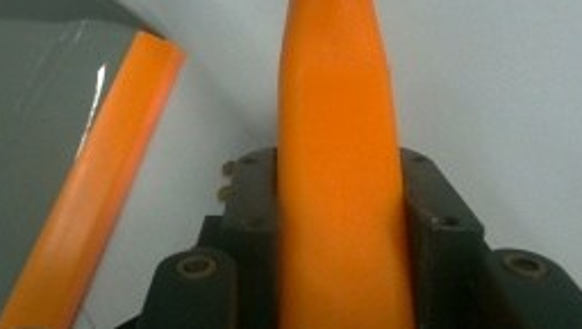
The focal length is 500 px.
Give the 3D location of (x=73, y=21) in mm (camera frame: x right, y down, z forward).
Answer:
(-76, -50, 171)

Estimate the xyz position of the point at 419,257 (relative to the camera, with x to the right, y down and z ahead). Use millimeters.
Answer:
(20, 15, 79)

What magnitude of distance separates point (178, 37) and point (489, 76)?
11.2 centimetres

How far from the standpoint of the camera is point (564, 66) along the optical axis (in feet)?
0.598

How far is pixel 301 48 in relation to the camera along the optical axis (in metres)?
0.106

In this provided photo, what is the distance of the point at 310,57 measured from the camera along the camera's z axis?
0.104 meters

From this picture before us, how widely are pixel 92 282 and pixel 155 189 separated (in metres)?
0.033

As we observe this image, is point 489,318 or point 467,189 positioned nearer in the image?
point 489,318

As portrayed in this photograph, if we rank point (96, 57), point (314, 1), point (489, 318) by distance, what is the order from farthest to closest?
1. point (96, 57)
2. point (314, 1)
3. point (489, 318)

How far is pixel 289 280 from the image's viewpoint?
0.081m

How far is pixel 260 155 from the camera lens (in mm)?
113

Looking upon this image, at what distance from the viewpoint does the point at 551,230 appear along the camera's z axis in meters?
0.160

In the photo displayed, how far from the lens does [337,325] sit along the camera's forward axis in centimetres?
7.7

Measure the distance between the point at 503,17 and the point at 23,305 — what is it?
0.189 metres

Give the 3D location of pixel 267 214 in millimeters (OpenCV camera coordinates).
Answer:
(-4, 8, 82)

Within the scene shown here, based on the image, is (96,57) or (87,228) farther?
(96,57)

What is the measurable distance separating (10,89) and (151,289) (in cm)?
12.7

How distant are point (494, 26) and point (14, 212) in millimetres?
178

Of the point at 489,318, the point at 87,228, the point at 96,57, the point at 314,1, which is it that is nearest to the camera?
the point at 489,318

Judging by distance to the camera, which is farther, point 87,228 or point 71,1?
point 71,1

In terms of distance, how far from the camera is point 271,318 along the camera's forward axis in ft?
0.259

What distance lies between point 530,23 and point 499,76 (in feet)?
0.093

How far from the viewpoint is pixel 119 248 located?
5.77 inches
